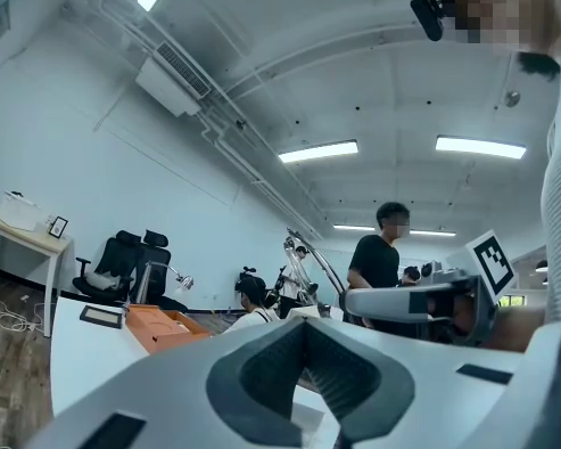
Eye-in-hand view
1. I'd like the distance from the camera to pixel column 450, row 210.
About 3448 mm.
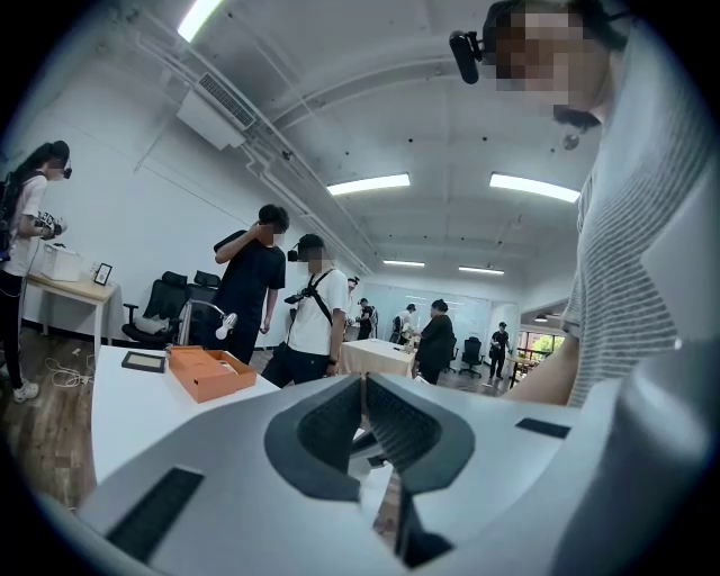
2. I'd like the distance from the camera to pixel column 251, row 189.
About 2396 mm.
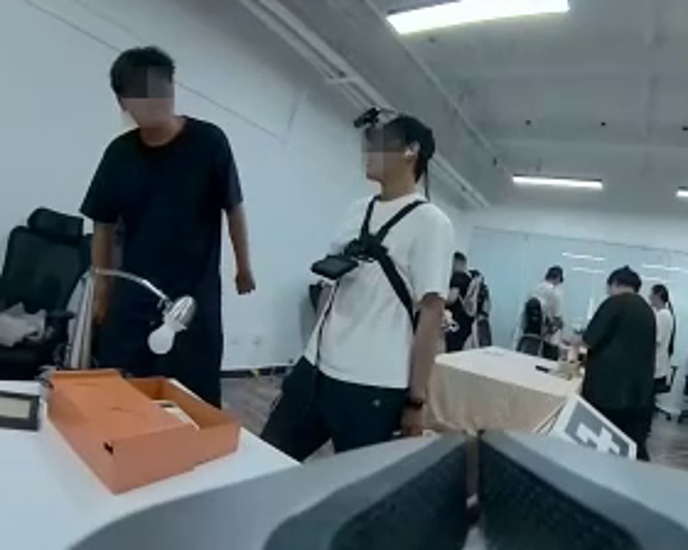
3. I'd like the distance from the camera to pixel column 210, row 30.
About 2619 mm.
